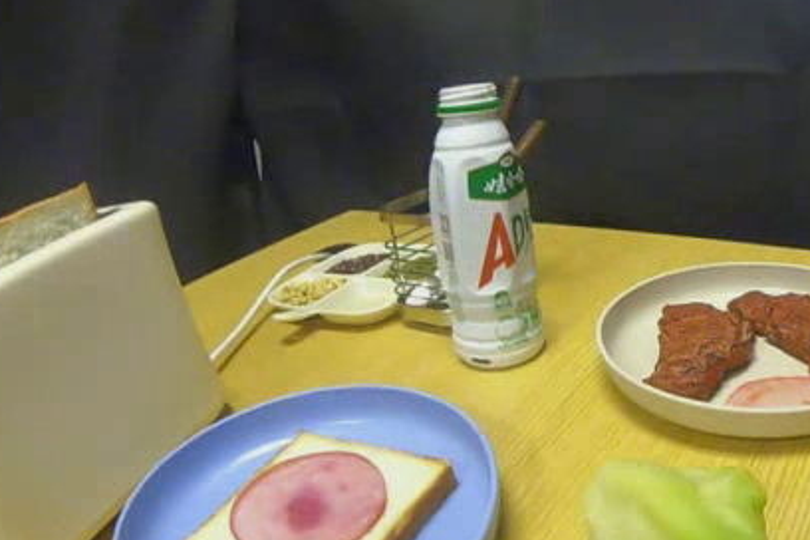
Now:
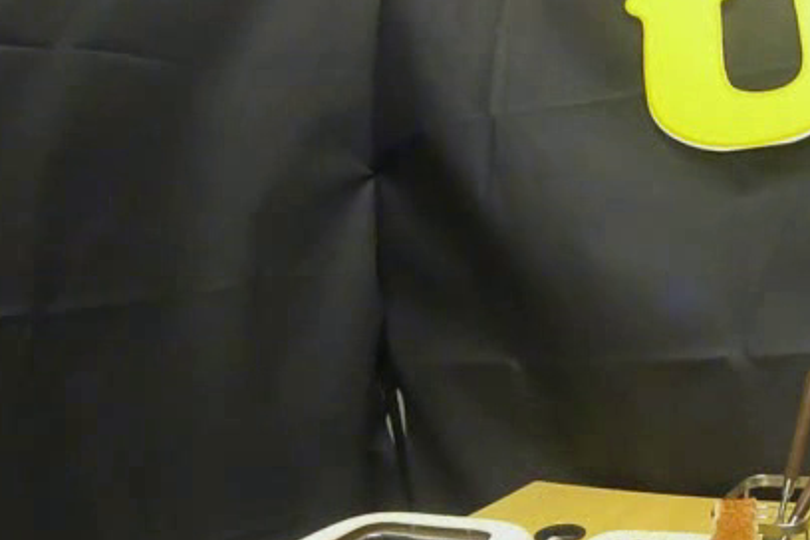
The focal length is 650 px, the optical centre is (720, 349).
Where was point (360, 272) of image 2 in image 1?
[219, 45]
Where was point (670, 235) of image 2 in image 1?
out of view
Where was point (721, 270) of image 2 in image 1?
[506, 11]
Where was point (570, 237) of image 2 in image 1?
out of view
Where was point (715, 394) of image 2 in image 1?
hidden
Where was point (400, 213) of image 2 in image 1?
out of view
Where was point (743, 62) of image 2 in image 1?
out of view
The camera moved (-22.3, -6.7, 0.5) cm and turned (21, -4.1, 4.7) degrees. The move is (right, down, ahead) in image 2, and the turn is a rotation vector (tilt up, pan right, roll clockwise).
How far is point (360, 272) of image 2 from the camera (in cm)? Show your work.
Same point in image 1: (219, 45)
Lens distortion: too large to triangulate
Depth by eye ≈ 87.3 cm
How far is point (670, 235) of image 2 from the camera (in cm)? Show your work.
Same point in image 1: out of view, so can't triangulate
Depth by eye ≈ 76.9 cm
